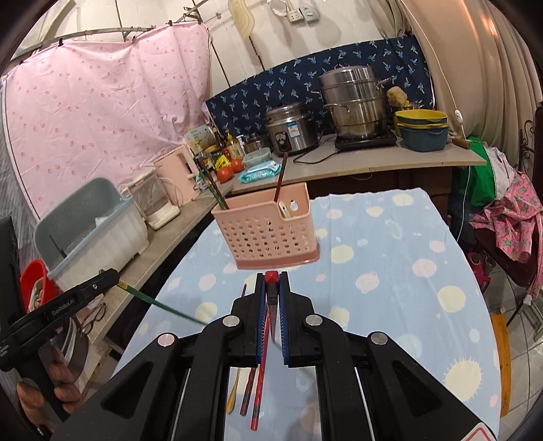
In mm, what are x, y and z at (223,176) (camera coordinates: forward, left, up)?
(1029, 250, 263)

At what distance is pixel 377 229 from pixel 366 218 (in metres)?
0.055

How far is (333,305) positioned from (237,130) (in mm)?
1370

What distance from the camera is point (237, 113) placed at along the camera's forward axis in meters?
1.268

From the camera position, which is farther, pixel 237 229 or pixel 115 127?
pixel 115 127

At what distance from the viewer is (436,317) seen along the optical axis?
0.218m

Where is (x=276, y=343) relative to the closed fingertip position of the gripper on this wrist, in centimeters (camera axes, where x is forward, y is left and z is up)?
(16.0, -0.4, -14.1)

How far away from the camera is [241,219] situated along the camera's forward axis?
38.9cm

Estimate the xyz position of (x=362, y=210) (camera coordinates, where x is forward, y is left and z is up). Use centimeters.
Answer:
(50.0, -22.8, 4.5)

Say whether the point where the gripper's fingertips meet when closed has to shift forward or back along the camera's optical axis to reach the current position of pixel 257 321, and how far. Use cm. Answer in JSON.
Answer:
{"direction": "back", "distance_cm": 4.8}

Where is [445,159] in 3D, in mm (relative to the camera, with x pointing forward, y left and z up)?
(526, -611, 241)

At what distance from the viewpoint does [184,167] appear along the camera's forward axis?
850mm

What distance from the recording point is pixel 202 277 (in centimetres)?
47.4

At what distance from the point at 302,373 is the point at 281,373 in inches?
1.19

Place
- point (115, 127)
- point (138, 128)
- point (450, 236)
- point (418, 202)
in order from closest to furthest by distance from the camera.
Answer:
1. point (450, 236)
2. point (418, 202)
3. point (115, 127)
4. point (138, 128)

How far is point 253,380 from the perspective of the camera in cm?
24.4

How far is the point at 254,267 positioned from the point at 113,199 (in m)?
0.632

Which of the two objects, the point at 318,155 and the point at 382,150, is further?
the point at 318,155

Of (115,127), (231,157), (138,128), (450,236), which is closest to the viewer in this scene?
(450,236)

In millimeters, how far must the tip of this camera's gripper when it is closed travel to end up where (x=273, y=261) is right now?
302

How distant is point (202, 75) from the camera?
110.9 cm

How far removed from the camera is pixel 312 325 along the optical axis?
0.074 meters

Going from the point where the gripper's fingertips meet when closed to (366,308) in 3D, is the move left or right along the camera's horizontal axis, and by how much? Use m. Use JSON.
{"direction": "right", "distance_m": 0.144}

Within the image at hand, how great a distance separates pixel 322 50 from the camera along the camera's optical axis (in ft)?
2.749

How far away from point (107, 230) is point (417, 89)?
57.21 inches

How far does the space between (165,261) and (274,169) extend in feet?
1.817

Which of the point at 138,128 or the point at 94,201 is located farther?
the point at 138,128
